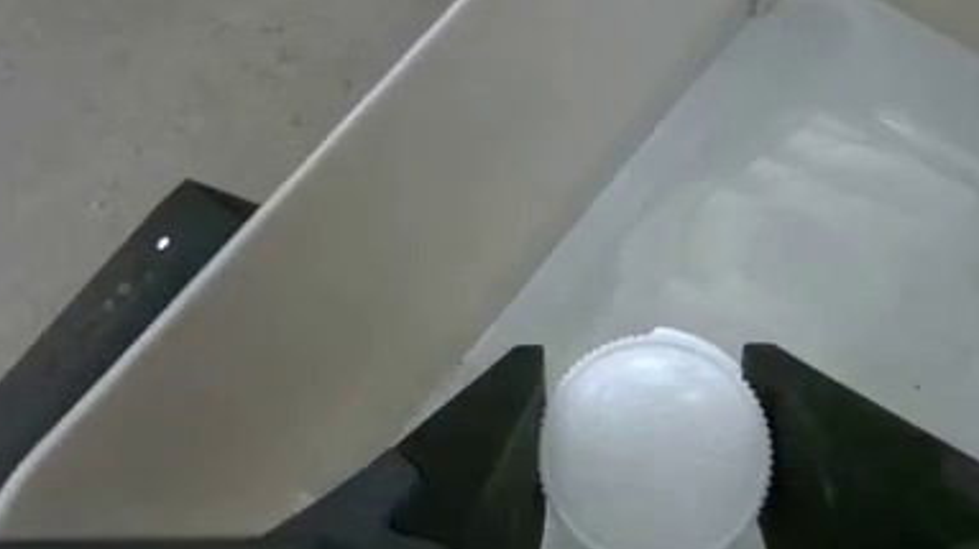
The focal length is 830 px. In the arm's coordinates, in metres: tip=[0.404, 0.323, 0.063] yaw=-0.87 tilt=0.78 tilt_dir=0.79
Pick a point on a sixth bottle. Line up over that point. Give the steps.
Sixth bottle: at (658, 450)
Spot straight below the gripper: (655, 385)
Gap right in the image ≈ 0.000 m
Gap up in the image ≈ -0.012 m
Image right, in the arm's axes = (cos(yaw), sin(yaw)) = (cos(-0.87), sin(-0.87)) = (0.645, -0.764)
Image up, in the arm's axes = (-sin(yaw), cos(yaw)) = (0.764, 0.645)
Move = gap right * image right + gap up * image up = 0.000 * (0.645, -0.764) + (-0.012) * (0.764, 0.645) = (-0.009, -0.008) m
Target = tip + move = (0.404, 0.323) + (-0.009, -0.008) = (0.395, 0.315) m
Length of the move = sqrt((-0.009)^2 + (-0.008)^2) = 0.012 m
Lined up to begin with (within 0.02 m)? 0.012 < 0.02, so yes
